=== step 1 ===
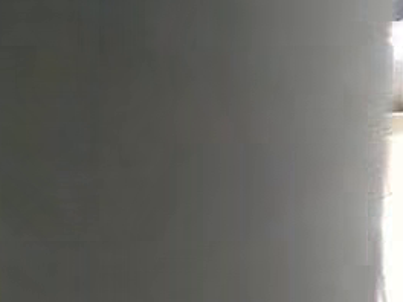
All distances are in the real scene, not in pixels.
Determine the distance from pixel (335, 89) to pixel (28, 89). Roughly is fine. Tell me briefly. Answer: It's about 2cm.
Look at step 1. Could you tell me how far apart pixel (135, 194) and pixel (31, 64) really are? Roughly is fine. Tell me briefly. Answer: approx 1cm
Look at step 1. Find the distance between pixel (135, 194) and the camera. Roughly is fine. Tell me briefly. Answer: That's 4cm.
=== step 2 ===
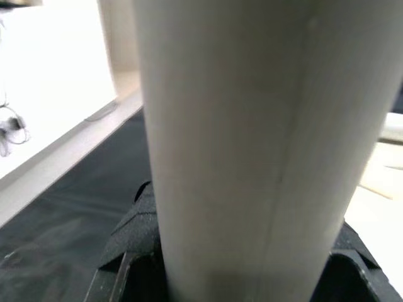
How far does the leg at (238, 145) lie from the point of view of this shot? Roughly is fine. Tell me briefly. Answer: The leg at (238, 145) sits about 4cm away.
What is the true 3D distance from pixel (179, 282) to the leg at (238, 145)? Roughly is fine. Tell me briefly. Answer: It's about 4cm.
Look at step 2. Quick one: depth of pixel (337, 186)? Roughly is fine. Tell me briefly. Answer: It's roughly 5cm from the lens.
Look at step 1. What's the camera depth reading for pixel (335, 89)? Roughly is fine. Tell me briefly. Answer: 4cm.
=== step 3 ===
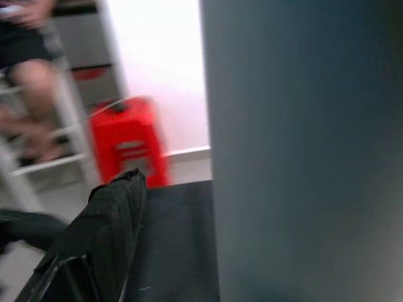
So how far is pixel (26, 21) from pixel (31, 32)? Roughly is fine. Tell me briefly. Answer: They're about 4cm apart.
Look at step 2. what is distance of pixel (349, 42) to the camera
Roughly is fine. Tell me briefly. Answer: 4cm or so.
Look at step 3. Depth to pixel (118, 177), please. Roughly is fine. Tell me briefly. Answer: I'd say 10cm.
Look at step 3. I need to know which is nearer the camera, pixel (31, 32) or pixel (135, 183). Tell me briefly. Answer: Pixel (135, 183) is closest.
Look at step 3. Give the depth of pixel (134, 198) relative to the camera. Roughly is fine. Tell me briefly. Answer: About 8cm.
